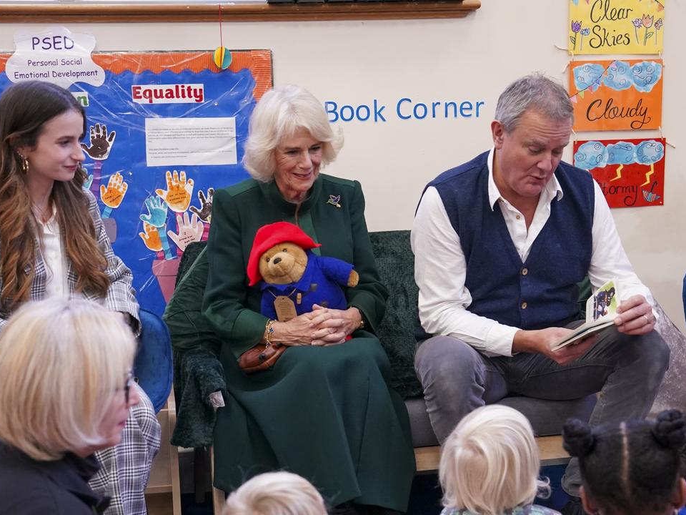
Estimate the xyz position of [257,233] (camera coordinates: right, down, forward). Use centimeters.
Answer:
(-29, -8, 287)

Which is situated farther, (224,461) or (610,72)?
(610,72)

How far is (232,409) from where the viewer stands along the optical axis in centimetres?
271

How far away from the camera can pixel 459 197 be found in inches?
112

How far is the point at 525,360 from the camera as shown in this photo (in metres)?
2.82

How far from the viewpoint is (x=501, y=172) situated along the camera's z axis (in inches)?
113

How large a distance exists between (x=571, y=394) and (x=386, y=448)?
0.69 m

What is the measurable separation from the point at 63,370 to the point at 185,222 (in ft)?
6.84

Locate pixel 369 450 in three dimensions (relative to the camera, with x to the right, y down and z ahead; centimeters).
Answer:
(8, 60, 262)

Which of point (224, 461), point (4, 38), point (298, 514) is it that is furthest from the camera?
point (4, 38)

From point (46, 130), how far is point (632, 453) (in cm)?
201

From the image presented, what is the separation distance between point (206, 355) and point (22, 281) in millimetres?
650

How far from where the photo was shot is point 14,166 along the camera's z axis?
2.71m

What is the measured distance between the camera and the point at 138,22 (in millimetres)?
3441

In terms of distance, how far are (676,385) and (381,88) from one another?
172 centimetres

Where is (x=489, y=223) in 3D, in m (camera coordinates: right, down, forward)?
(0.50, -0.12, 2.87)

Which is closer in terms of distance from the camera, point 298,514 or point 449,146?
point 298,514

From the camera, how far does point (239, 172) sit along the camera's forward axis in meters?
3.58

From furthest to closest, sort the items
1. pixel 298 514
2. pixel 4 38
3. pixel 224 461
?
pixel 4 38, pixel 224 461, pixel 298 514

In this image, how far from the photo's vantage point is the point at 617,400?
271cm

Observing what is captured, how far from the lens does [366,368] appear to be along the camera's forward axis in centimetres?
269

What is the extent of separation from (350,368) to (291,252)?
437 millimetres
